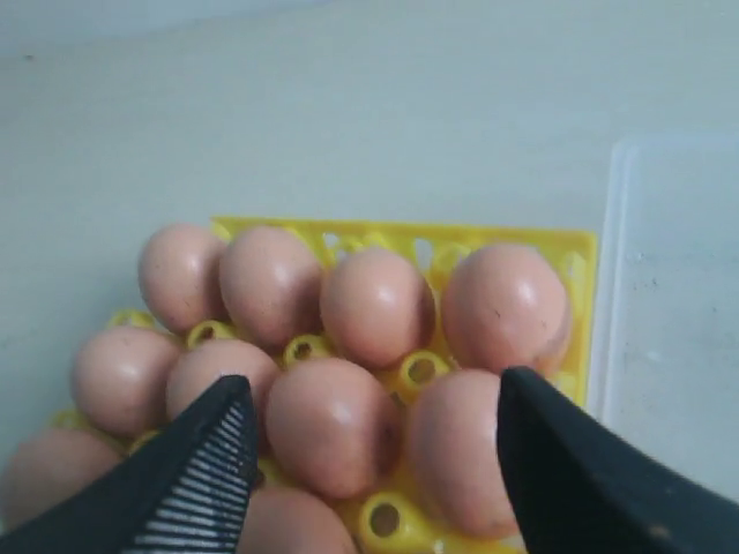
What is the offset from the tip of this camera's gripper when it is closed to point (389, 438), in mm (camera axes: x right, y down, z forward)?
(5, 23, 56)

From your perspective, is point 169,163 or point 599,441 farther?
point 169,163

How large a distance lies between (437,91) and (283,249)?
17.7cm

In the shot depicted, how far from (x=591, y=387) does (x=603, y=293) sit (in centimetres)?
4.1

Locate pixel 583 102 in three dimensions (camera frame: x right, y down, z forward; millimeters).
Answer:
(114, -80, 304)

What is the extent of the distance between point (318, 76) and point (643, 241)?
24.0 centimetres

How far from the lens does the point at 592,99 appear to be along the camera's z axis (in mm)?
304

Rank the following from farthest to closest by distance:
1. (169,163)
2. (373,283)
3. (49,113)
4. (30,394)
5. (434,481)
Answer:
1. (49,113)
2. (169,163)
3. (30,394)
4. (373,283)
5. (434,481)

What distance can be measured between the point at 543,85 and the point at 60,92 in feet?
1.29

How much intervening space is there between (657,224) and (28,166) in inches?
16.70

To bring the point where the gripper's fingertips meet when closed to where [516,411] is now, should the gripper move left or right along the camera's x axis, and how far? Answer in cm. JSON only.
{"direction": "right", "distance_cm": 2.4}

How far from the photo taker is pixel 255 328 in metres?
0.21

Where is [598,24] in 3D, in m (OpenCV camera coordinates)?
(0.134, -0.133, 0.335)

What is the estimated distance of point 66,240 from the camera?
1.199 ft

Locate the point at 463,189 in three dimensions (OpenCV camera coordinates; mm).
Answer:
(49, -33, 294)

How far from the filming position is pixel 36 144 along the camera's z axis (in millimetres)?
446

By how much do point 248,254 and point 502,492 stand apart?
0.441 feet

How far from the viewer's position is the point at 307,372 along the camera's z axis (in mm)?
176

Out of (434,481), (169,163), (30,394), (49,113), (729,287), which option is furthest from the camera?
(49,113)

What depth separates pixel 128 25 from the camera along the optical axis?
0.51m

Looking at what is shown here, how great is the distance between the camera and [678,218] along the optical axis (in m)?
0.24

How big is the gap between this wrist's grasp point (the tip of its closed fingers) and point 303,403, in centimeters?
5.5

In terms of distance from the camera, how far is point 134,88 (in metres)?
0.45

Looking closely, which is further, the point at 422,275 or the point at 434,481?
the point at 422,275

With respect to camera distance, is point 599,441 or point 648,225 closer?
point 599,441

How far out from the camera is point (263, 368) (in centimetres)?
19.7

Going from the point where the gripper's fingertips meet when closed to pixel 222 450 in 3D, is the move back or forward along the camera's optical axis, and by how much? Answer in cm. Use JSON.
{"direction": "back", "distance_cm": 2.8}
